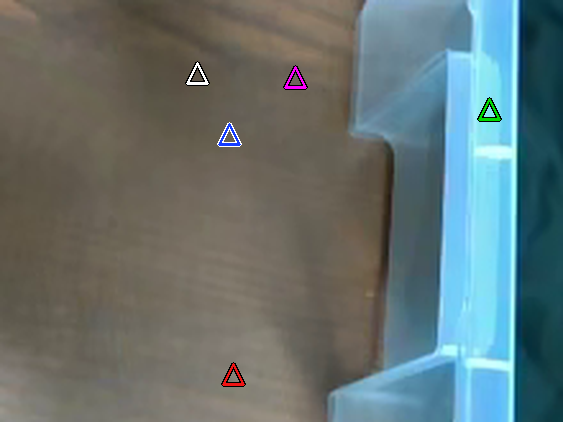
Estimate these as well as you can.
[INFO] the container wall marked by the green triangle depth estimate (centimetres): 20.9
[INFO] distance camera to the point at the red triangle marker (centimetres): 31.3
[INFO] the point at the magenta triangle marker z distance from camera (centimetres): 35.0
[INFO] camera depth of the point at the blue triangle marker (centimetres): 33.5
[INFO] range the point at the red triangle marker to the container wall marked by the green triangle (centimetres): 15.1
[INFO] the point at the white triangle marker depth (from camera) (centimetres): 33.6
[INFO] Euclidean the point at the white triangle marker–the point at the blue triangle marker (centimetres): 2.8
